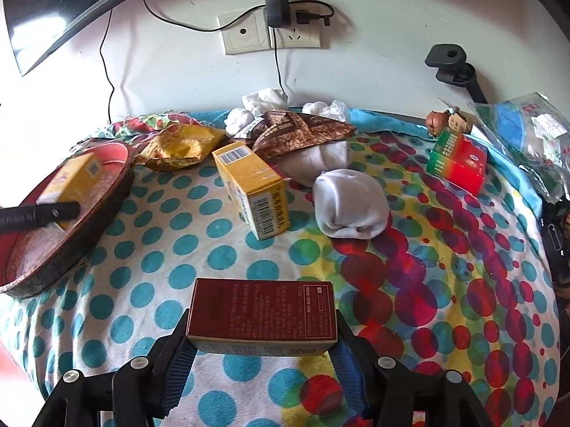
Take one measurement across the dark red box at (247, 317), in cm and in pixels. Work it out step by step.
True size ≈ 5.9 cm
Edge pixels: (189, 315), (336, 320)
Apparent size = √((336 - 189)² + (320 - 315)²) = 147 px
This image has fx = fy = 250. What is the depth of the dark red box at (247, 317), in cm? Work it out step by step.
Depth = focal length · true size / apparent size = 250 · 5.9 / 147 = 10.0 cm
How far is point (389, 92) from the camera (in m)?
0.33
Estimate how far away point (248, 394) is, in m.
0.13
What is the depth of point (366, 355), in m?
0.08
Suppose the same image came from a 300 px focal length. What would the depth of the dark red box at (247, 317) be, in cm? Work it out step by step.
Depth = focal length · true size / apparent size = 300 · 5.9 / 147 = 12.0 cm
